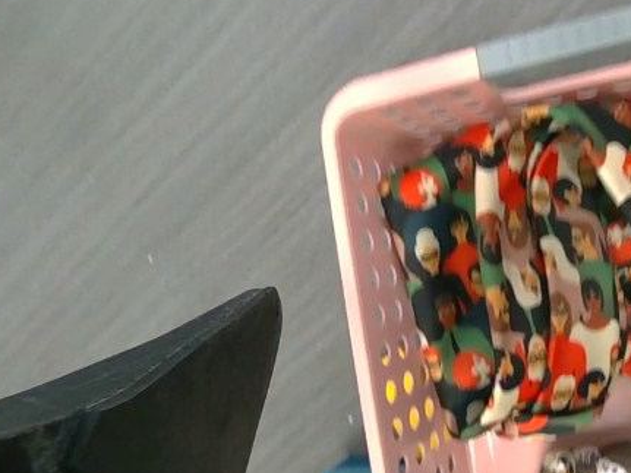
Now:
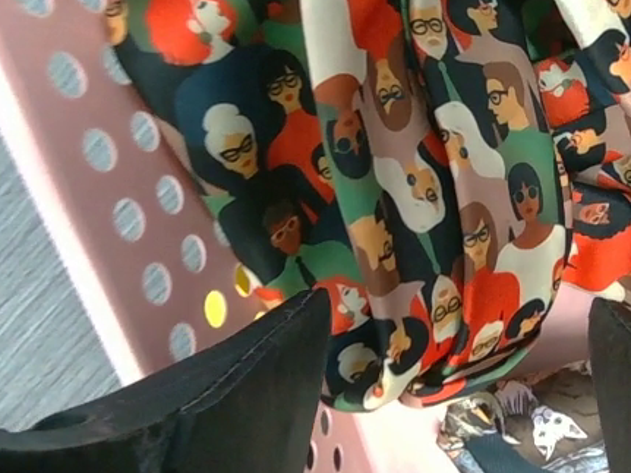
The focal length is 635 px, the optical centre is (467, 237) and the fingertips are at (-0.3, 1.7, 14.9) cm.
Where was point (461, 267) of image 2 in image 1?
[548, 332]
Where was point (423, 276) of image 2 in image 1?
[525, 330]
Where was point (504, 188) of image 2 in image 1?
[578, 289]
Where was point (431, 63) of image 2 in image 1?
[540, 218]
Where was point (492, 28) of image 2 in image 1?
[578, 203]
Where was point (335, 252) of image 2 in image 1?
[474, 333]
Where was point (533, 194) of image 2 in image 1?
[597, 297]
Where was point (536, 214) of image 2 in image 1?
[599, 309]
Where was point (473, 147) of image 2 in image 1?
[560, 261]
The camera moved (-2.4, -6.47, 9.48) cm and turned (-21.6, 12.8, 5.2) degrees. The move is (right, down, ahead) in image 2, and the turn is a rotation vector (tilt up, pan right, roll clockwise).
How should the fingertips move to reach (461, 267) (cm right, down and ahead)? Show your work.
In image 1: (548, 332)
Lens distortion: small
With the camera's turn undone = (548, 332) rotated by (21.6, -12.8, -5.2) degrees = (401, 87)
Parallax in y = 87 − 267 = -180 px
Pixels from centre = 87 − 237 = -150 px
Depth = (focal length × move down − pixels from centre × move ahead) / parallax = (635 × (-6.47) − (-150) × 9.48) / (-180) = (-4108.45 − (-1422)) / (-180) = -2686.45 / (-180) = 14.9 cm
Right of the camera = (x − centre x) × depth / focal length = (461 − 467) × 14.9 / 635 = -0.1 cm
Down from the camera = (y − centre y) × depth / focal length = (267 − 237) × 14.9 / 635 = 0.7 cm
Offset = (right, down, depth) − fingertips = (-0.1, 0.7, 14.9) − (-0.3, 1.7, 14.9) = (0.2, -1.0, 0.0) cm
Would the fingertips close on that exact spot? maybe
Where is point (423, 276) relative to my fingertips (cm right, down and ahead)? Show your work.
In image 1: (525, 330)
Lens distortion: small
With the camera's turn undone = (525, 330) rotated by (21.6, -12.8, -5.2) degrees = (378, 87)
Parallax in y = 87 − 276 = -189 px
Pixels from centre = 87 − 237 = -150 px
Depth = (focal length × move down − pixels from centre × move ahead) / parallax = (635 × (-6.47) − (-150) × 9.48) / (-189) = (-4108.45 − (-1422)) / (-189) = -2686.45 / (-189) = 14.2 cm
Right of the camera = (x − centre x) × depth / focal length = (423 − 467) × 14.2 / 635 = -1.0 cm
Down from the camera = (y − centre y) × depth / focal length = (276 − 237) × 14.2 / 635 = 0.9 cm
Offset = (right, down, depth) − fingertips = (-1.0, 0.9, 14.2) − (-0.3, 1.7, 14.9) = (-0.7, -0.8, -0.7) cm
Would the fingertips close on that exact spot? maybe
